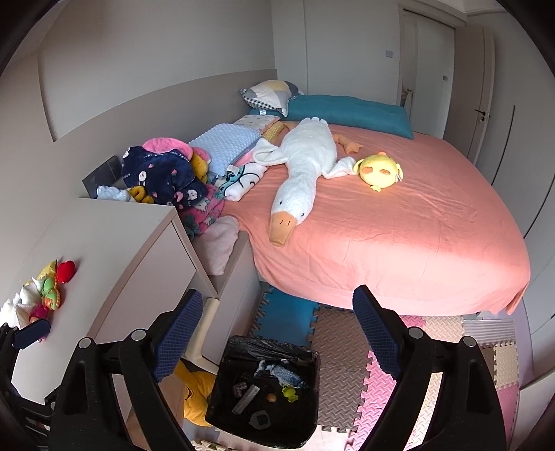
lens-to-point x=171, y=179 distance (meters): 0.547
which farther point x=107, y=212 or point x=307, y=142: point x=307, y=142
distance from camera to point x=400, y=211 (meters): 0.748
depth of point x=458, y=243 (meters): 0.605
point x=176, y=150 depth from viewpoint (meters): 0.590
